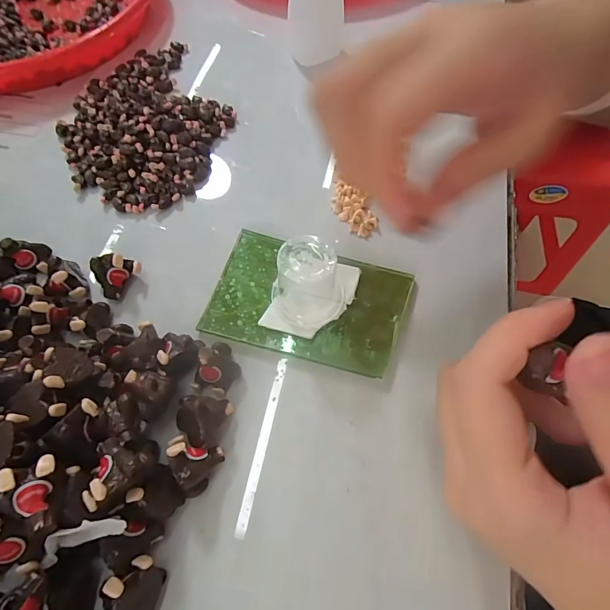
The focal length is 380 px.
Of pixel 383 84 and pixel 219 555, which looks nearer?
pixel 383 84

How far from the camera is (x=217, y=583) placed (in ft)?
0.520

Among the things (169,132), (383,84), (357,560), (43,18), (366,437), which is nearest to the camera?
(383,84)

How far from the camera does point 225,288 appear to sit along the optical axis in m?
0.213

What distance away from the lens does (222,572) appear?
160 millimetres

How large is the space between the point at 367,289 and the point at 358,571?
0.131 meters

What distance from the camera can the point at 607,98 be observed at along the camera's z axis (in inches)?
8.11

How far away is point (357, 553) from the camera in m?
0.162

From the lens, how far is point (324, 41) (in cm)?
30.2

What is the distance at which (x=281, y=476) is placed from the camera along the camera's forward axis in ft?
0.576

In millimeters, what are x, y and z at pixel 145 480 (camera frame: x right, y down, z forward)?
(-64, 70, 153)

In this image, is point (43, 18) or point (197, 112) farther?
point (43, 18)

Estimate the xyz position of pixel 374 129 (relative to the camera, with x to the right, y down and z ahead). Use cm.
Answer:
(2.2, -5.6, 12.1)

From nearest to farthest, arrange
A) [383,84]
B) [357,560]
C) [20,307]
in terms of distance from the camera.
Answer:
[383,84] → [357,560] → [20,307]

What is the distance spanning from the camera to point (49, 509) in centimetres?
13.3

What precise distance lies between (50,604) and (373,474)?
13.2 cm

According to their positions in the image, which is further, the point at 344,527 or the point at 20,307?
the point at 20,307

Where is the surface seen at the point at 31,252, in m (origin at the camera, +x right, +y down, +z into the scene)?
(-0.156, -0.030, 0.218)

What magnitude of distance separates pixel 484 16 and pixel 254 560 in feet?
0.717

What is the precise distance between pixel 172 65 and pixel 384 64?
0.825 feet

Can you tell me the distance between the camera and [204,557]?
161 mm

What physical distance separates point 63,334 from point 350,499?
6.62 inches
